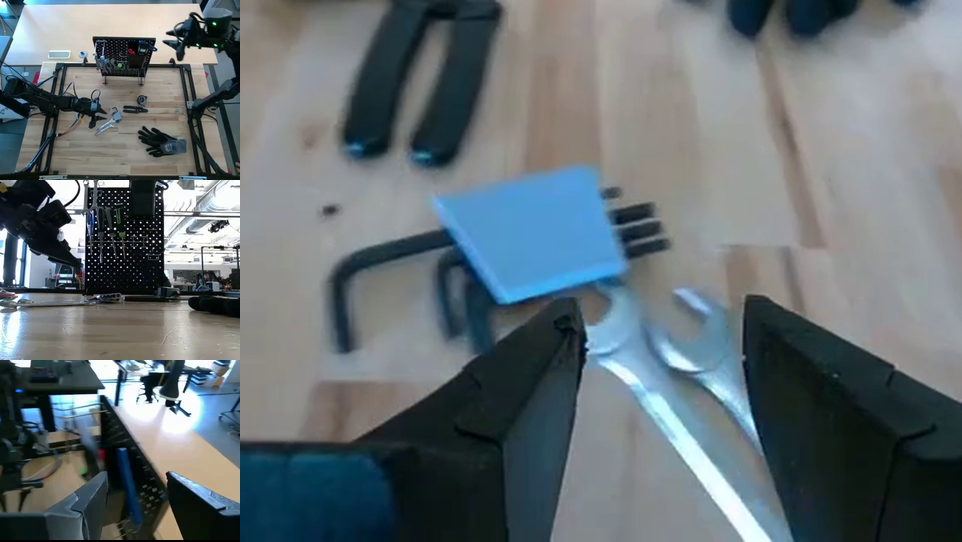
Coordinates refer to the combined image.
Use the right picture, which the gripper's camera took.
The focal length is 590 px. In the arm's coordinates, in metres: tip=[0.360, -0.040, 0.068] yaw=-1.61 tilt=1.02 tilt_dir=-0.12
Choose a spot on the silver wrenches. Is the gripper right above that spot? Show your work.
Silver wrenches: at (712, 366)
Going straight down, the gripper lands at: (616, 449)
Error right in the picture ≈ 0.031 m
Error up in the picture ≈ 0.027 m
Picture right, in the arm's axes = (cos(yaw), sin(yaw)) = (cos(-1.61), sin(-1.61)) = (-0.039, -0.999)
Picture up, in the arm's axes = (-sin(yaw), cos(yaw)) = (0.999, -0.039)
Move = error right · picture right + error up · picture up = 0.031 · (-0.039, -0.999) + 0.027 · (0.999, -0.039) = (0.026, -0.032) m
New position = tip + move = (0.360, -0.040) + (0.026, -0.032) = (0.386, -0.072) m
Length of the move = √(0.026² + (-0.032)²) = 0.041 m
Lined up (within 0.02 m)? 0.041 ≥ 0.02, so no
